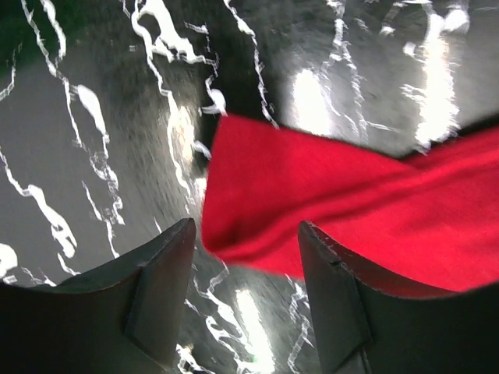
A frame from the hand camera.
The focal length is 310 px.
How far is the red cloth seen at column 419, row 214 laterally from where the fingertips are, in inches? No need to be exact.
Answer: right 4
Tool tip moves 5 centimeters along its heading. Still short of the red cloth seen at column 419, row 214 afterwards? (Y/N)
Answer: N
